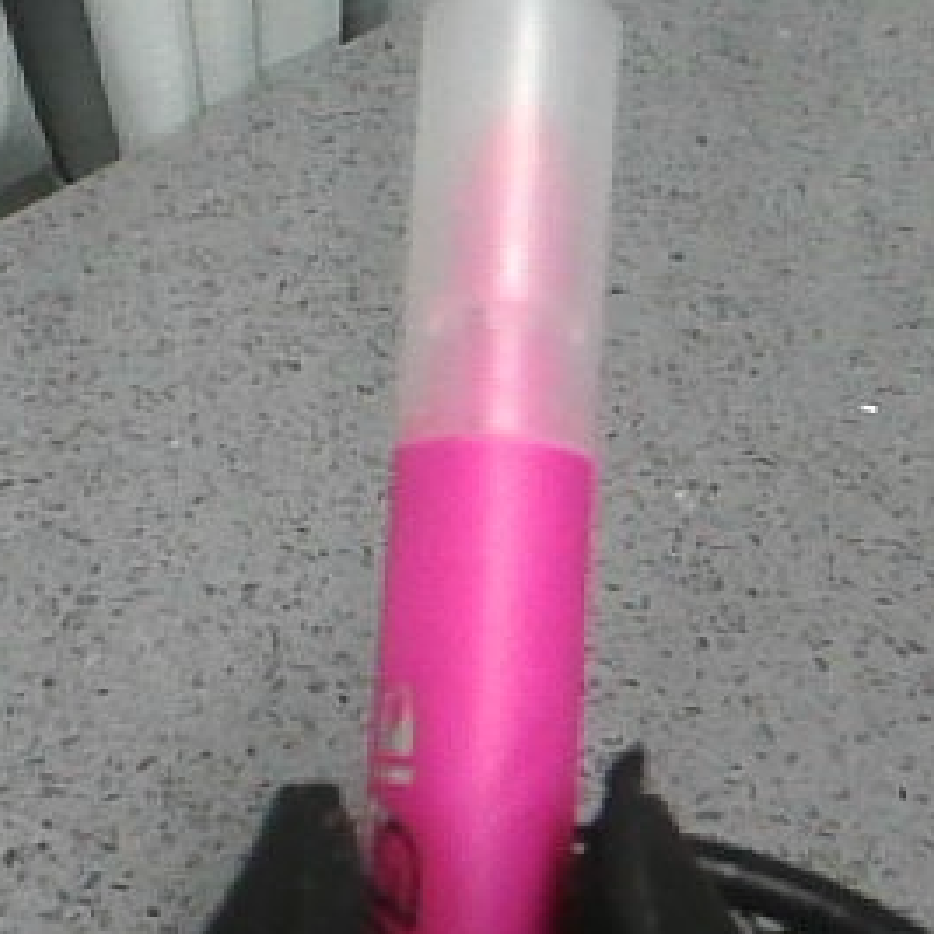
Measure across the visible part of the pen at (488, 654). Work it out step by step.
Actual size ≈ 1.4 cm
Opposite edges: (380, 649), (586, 660)
Size in pixels = √((586 − 380)² + (660 − 649)²) = 206 px
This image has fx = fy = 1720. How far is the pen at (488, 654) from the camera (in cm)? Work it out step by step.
Depth = focal length × actual size ÷ size in pixels = 1720 × 1.4 ÷ 206 = 11.7 cm
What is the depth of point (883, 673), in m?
0.291
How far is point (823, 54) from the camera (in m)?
0.452
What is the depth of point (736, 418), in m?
0.340
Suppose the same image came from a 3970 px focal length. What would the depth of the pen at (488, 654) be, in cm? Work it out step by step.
Depth = focal length × actual size ÷ size in pixels = 3970 × 1.4 ÷ 206 = 27.0 cm
